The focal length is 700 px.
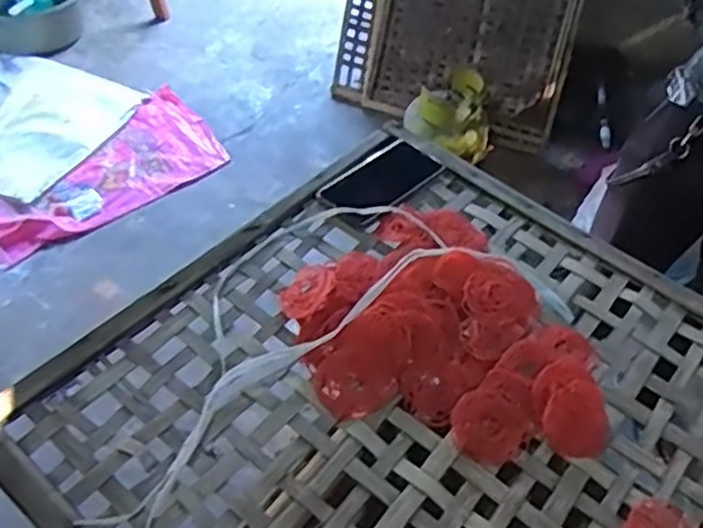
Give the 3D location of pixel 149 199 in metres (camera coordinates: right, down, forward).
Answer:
(-0.639, -0.211, 2.342)

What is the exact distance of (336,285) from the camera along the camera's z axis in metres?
0.72

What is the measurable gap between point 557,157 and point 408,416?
1808 mm

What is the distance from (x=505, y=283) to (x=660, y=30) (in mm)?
2136

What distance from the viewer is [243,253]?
2.610ft

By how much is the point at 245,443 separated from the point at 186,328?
0.14 metres

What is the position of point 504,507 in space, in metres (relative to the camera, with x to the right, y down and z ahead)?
(0.131, 0.205, 0.594)

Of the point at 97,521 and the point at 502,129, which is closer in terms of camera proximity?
the point at 97,521

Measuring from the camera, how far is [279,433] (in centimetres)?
64.7

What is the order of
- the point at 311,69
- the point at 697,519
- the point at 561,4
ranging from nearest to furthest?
the point at 697,519 < the point at 561,4 < the point at 311,69

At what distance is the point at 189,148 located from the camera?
8.099 ft

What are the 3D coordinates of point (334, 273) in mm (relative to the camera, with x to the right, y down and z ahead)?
(-15, 8, 737)

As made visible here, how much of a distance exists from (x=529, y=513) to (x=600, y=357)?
0.18m

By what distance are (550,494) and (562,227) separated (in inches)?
13.12

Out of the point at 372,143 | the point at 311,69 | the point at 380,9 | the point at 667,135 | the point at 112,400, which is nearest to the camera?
the point at 112,400

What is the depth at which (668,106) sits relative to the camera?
1.02 meters

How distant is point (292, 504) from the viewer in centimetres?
60.2

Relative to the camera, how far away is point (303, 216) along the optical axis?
838mm

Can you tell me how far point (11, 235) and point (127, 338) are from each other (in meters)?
1.69

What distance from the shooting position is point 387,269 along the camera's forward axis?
2.463 ft

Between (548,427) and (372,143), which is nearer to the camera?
(548,427)

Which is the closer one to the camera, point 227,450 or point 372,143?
point 227,450

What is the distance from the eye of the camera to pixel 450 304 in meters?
0.71
